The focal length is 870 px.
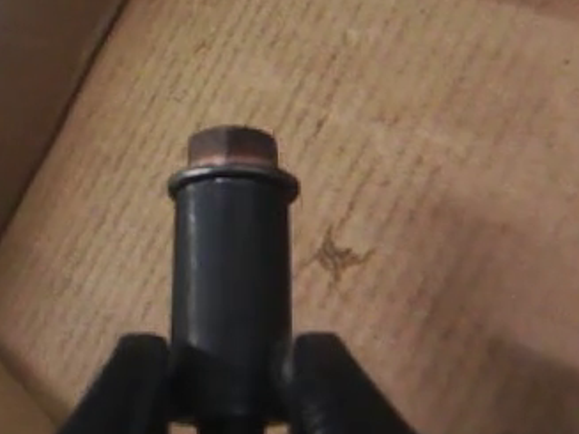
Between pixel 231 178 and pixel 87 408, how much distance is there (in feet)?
0.130

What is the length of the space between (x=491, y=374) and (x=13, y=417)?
0.326ft

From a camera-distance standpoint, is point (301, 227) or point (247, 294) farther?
point (301, 227)

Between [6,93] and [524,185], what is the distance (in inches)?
4.96

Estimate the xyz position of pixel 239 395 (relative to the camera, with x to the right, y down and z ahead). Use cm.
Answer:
(-0.6, 2.3, 11.3)

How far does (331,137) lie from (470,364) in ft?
0.178

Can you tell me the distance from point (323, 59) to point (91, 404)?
0.365 ft

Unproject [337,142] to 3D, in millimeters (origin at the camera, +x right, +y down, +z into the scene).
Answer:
(10, -16, 181)

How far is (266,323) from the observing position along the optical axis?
11.7 cm

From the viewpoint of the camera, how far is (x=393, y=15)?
0.182 m

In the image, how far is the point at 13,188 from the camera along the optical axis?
8.66 inches

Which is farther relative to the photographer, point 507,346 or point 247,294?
point 507,346

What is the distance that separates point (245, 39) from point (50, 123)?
5.8 centimetres

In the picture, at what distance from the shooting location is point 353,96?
0.182 m

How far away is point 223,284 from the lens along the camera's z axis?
11.7cm

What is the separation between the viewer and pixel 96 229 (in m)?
0.206

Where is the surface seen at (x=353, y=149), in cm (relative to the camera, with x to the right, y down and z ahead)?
(1.3, -1.4, 17.9)

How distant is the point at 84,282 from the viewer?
0.204 meters

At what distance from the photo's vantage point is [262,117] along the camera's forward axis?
0.628 ft

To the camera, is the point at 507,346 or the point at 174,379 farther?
the point at 507,346

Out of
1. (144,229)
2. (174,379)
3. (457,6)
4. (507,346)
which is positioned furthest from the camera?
(144,229)

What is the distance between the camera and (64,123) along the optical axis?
0.221 metres

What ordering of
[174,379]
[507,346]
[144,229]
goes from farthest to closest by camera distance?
[144,229]
[507,346]
[174,379]
